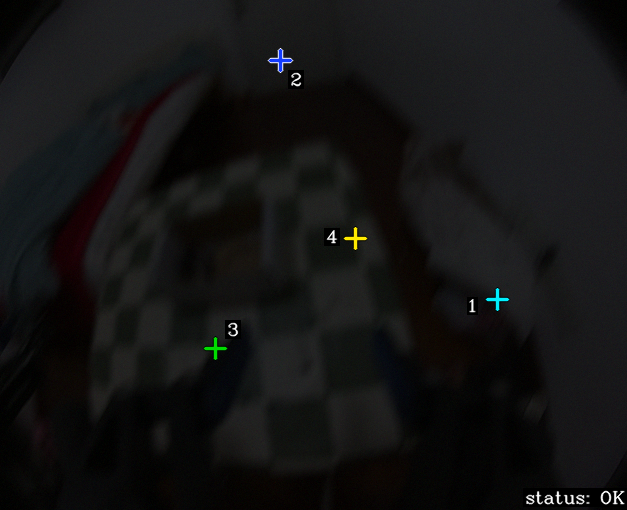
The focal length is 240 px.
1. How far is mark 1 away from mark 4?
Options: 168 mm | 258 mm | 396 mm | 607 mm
396 mm
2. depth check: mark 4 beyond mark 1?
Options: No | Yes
No
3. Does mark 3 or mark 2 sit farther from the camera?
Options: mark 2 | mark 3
mark 2
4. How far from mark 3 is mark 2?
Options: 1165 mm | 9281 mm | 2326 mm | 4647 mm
2326 mm
